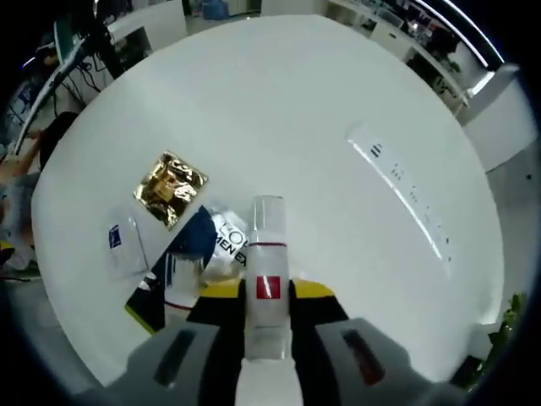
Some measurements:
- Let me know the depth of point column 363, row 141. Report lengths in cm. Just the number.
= 19.3
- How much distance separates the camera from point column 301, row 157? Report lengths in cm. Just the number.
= 17.7
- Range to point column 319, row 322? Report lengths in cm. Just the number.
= 6.2
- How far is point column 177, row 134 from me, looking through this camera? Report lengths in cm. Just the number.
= 17.3
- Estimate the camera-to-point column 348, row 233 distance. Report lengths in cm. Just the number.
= 16.0
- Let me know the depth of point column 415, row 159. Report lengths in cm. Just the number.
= 19.9
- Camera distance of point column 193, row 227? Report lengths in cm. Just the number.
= 14.7
